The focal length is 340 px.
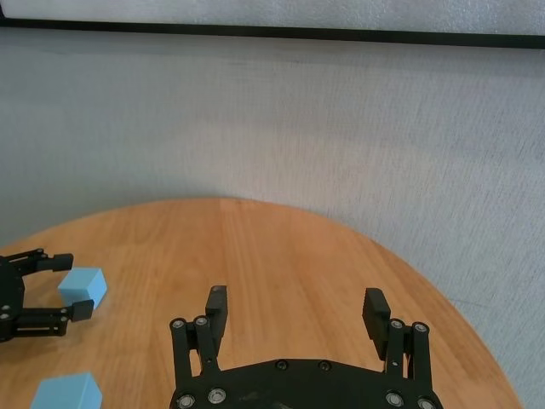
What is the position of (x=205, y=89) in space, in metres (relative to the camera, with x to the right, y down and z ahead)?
(-0.095, -0.166, 0.476)

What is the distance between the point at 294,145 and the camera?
0.475 meters

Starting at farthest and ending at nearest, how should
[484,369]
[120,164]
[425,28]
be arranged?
[120,164] > [425,28] > [484,369]

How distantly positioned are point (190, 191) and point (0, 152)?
1.421 ft

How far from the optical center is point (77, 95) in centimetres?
55.2

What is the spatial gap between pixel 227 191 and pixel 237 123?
11.6 centimetres

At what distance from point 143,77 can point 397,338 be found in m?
0.500

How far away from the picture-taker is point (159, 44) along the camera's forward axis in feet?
1.520

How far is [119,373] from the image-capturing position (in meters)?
0.283

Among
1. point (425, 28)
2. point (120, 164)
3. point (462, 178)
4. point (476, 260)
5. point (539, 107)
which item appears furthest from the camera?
point (120, 164)

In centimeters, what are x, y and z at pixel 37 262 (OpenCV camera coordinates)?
(-24.1, 5.8, 34.1)

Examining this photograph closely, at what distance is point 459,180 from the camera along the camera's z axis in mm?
427

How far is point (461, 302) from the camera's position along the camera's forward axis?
1.678 feet

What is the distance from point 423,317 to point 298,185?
24.8 centimetres

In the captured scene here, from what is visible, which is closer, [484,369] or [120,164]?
[484,369]

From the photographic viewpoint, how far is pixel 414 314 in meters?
0.340

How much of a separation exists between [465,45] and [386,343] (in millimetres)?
327

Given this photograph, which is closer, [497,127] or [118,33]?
[497,127]

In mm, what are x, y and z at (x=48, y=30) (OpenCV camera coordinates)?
(-340, -268, 505)

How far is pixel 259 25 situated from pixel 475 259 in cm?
42.5

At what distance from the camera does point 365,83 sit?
15.98 inches

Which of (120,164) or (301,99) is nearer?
(301,99)

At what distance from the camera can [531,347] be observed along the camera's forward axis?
510mm
